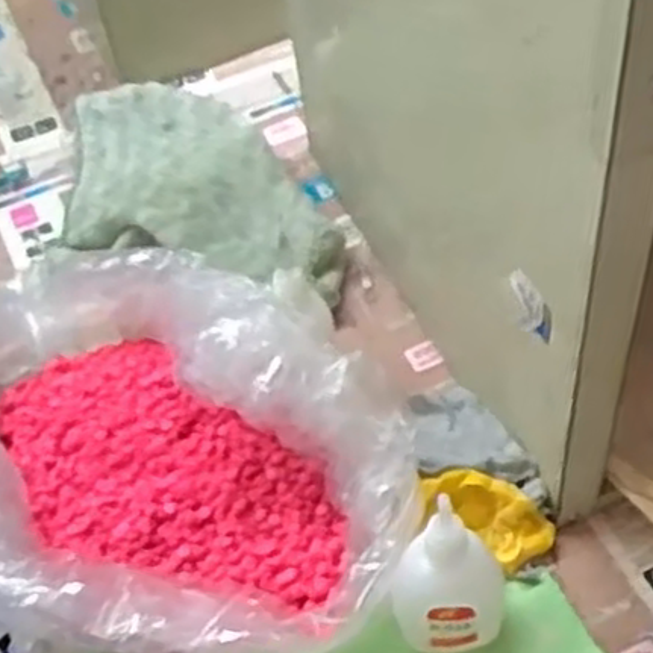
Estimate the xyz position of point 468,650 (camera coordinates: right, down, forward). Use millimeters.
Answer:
(60, 138, 435)

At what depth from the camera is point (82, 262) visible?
0.563 m

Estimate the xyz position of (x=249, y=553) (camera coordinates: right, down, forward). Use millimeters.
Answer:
(-34, 101, 466)

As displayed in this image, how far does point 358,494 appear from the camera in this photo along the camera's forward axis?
45.0cm

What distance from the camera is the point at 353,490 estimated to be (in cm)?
45.1

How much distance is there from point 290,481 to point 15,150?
349mm

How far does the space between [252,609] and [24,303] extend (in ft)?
0.821

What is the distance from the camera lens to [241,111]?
0.688m

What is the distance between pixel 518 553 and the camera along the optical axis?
455mm

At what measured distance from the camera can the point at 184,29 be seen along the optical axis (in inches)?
28.92

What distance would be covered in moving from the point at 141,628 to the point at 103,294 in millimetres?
194

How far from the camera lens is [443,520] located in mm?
384

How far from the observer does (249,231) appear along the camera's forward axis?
24.00 inches

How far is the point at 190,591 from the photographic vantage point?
0.446 meters

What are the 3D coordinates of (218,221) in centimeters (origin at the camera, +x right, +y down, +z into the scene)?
(-5.8, -5.5, 60.6)
